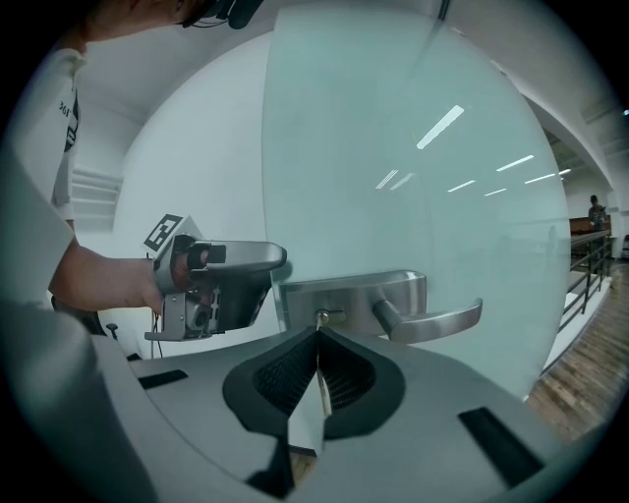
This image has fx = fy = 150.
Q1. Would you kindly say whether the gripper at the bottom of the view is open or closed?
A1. It looks closed, or nearly so.

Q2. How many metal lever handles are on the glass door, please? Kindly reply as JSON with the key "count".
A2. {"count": 1}

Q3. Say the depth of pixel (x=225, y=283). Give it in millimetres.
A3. 145 mm.

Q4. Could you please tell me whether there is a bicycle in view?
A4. No, there is no bicycle in view.

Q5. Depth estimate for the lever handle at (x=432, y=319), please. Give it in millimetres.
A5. 99 mm.

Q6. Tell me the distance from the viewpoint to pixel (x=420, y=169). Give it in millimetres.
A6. 158 mm.

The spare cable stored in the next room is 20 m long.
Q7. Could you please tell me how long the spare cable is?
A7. The spare cable is 20 m long.

